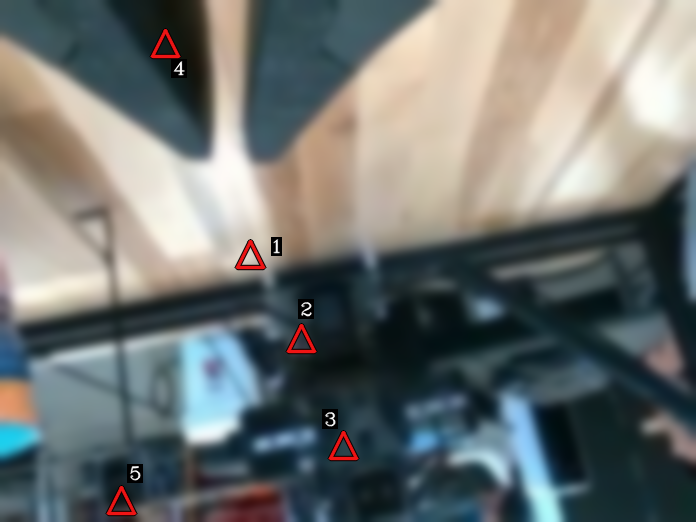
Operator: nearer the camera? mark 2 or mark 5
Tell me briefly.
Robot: That's mark 2.
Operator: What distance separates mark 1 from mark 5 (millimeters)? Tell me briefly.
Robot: It's about 4782 millimeters.
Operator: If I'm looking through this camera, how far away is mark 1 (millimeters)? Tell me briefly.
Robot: The camera is 689 millimeters from mark 1.
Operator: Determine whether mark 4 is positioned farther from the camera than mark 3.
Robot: No
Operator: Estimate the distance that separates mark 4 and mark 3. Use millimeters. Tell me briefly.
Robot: approx 500 millimeters
